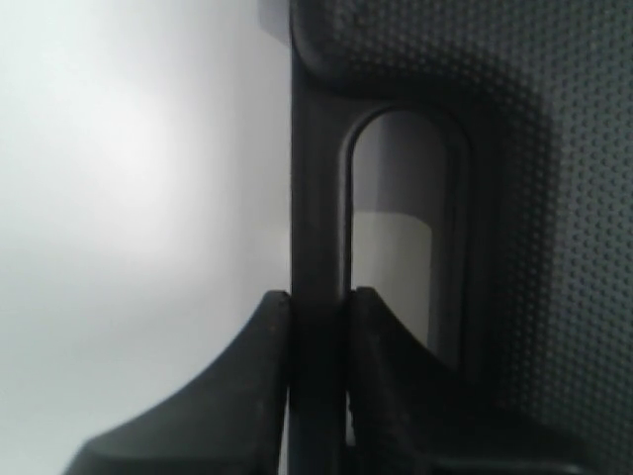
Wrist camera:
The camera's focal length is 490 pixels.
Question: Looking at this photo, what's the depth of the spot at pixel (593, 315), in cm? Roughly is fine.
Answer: approximately 9 cm

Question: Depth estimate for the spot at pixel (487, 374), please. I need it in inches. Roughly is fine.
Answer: approximately 4 in

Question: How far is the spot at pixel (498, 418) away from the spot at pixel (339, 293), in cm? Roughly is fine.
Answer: approximately 5 cm

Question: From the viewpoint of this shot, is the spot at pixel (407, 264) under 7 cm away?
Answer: no

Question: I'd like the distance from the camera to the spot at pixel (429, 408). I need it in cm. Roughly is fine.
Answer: approximately 7 cm

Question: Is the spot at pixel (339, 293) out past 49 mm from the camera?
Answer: yes

